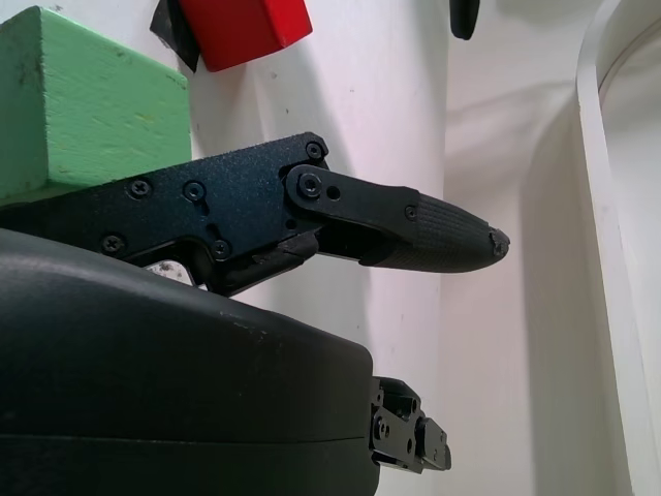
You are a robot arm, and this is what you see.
Operator: Guess how far the spot at (x=453, y=389) is from the lens.
[a] 50.7 in
[b] 25.6 in
Robot: b
Operator: In this picture, how far from the camera is the spot at (x=224, y=211)?
[a] 3.3 in
[b] 15.0 in
[c] 7.0 in
[d] 1.5 in
Robot: a
Operator: So how far away from us is the spot at (x=638, y=50) in this picture?
[a] 29.7 in
[b] 93.0 in
[c] 16.8 in
[d] 52.6 in
Robot: a
Operator: What is the Euclidean distance between the spot at (x=11, y=114) and the spot at (x=474, y=49)?
[a] 82.8 in
[b] 37.9 in
[c] 56.0 in
Robot: b
Operator: i need the depth for the spot at (x=207, y=137)
[a] 4.4 in
[b] 16.3 in
[c] 8.4 in
Robot: c
Operator: Looking at this photo, is the spot at (x=474, y=49) or the spot at (x=11, y=114) farther from where the picture was taken?
[a] the spot at (x=474, y=49)
[b] the spot at (x=11, y=114)
Robot: a
Operator: i need the depth for the spot at (x=274, y=71)
[a] 10.7 in
[b] 6.1 in
Robot: a
Operator: Please estimate how far the spot at (x=638, y=50) lies from the spot at (x=224, y=211).
[a] 13.4 in
[b] 22.6 in
[c] 37.9 in
[d] 8.0 in
Robot: c
